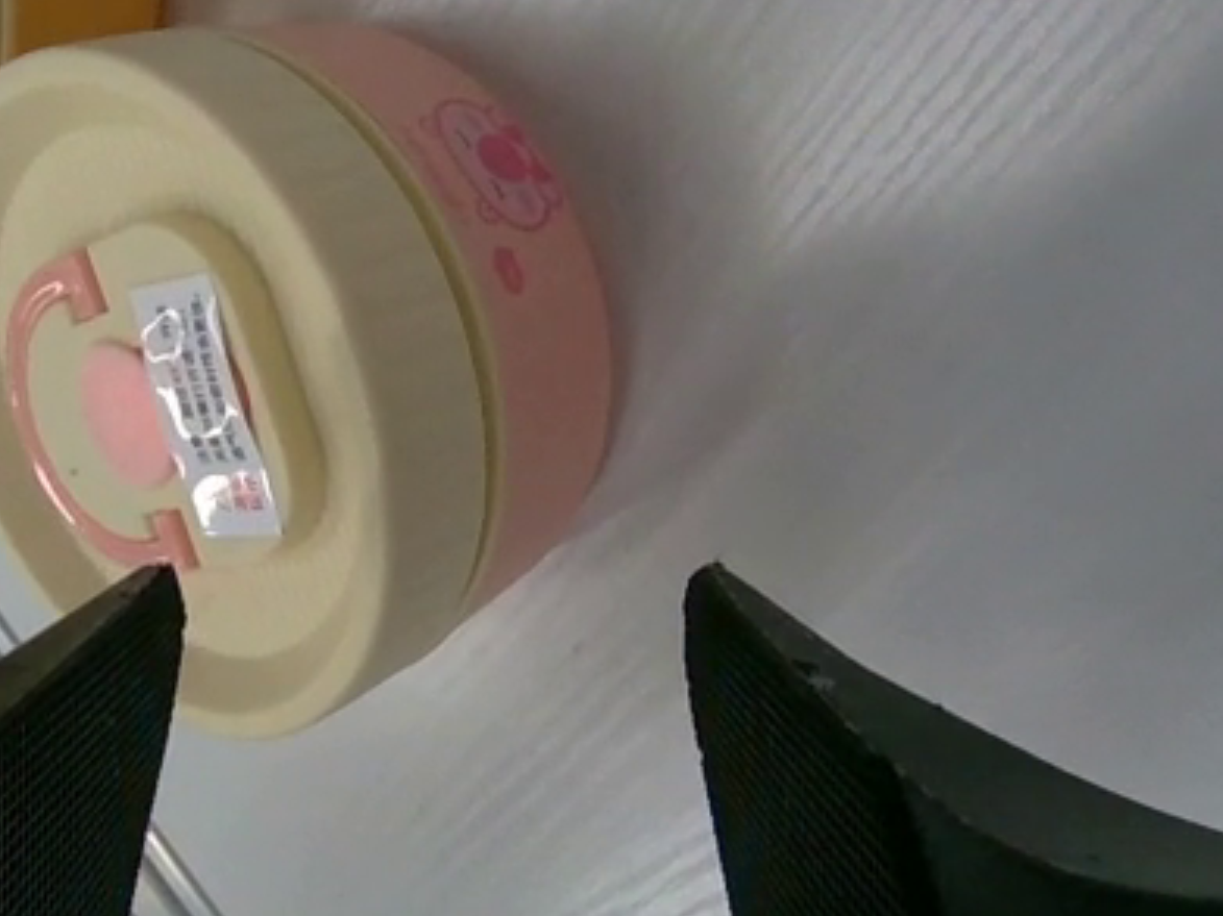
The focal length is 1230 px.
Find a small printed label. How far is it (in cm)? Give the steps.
Pixel: (182, 329)
Edge pixels: (167, 284), (240, 536)
Apparent span = √((240 - 167)² + (536 - 284)²) = 262 px
Physical span ≈ 3.9 cm
Depth = focal length × physical span / apparent span = 1230 × 3.9 / 262 = 18.3 cm
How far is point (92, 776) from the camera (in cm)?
11.2
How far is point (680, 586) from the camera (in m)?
0.218
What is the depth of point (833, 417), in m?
0.190
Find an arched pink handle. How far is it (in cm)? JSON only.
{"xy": [70, 282], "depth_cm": 19.5}
